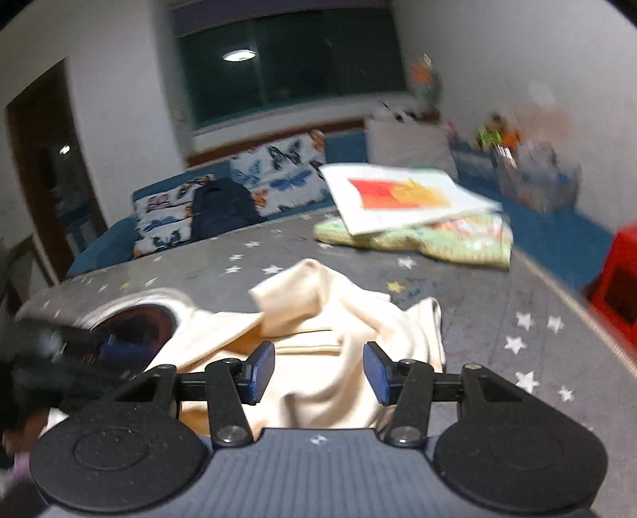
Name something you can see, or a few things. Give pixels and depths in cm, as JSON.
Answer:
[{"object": "sweatshirt", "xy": [331, 347], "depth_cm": 24.6}]

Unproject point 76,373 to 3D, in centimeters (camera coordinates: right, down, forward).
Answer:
(-15.2, 6.3, 13.3)

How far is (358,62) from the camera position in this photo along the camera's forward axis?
7.378 feet

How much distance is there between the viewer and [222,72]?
2123 millimetres

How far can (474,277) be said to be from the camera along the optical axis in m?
0.326

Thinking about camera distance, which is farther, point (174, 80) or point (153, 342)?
point (174, 80)

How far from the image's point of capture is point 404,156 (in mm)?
1717

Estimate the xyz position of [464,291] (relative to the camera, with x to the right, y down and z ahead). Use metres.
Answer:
(0.168, 0.020, 0.309)

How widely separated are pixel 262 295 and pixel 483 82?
2.049m

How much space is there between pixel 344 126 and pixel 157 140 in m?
1.368

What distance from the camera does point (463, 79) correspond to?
1585mm

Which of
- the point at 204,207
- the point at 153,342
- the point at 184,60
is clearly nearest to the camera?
the point at 153,342

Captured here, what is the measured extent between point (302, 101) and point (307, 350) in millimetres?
2664

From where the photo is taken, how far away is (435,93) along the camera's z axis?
1.976 meters

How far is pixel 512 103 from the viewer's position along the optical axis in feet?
4.063

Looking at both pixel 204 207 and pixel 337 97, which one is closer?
pixel 204 207

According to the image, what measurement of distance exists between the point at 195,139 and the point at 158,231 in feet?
3.523

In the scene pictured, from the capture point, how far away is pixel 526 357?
0.210 metres
